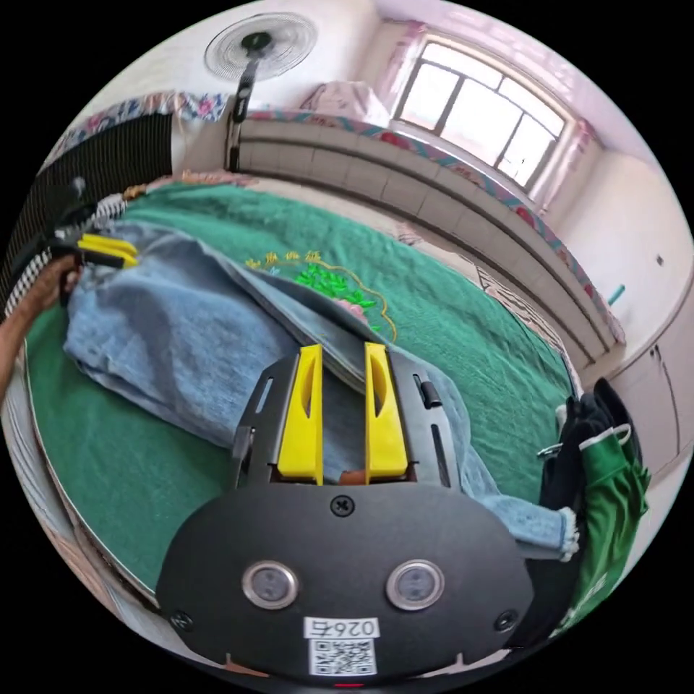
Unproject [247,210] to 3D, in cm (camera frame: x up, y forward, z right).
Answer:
(52.0, 59.0, -36.4)

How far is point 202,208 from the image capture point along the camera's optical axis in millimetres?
568

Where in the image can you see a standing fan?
[260, 37]

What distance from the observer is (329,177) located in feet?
4.472

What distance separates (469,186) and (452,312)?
1401mm

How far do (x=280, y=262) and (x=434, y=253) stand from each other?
2.203 ft

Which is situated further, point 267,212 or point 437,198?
point 437,198

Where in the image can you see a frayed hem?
[567,528]

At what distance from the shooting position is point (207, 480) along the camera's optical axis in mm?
205

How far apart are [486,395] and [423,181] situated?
1636mm

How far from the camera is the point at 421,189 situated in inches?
49.05

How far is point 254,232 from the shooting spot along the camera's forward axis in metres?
0.535

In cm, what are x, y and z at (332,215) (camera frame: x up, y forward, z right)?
(51.7, 67.1, -5.9)

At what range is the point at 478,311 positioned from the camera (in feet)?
1.956

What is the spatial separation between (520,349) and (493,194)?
54.46 inches

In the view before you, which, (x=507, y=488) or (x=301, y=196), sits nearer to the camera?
(x=507, y=488)

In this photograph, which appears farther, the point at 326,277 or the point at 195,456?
the point at 326,277

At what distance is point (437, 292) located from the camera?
57.9 centimetres

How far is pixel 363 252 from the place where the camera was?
1.911ft

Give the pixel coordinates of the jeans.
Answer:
(167, 332)
